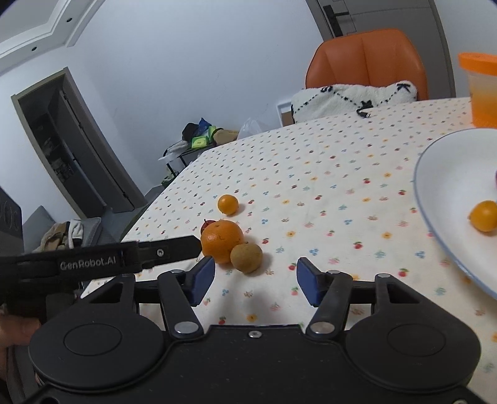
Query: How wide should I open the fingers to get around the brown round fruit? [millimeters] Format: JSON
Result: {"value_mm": 28}
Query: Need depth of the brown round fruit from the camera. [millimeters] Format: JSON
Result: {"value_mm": 191}
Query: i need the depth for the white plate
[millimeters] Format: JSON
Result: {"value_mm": 152}
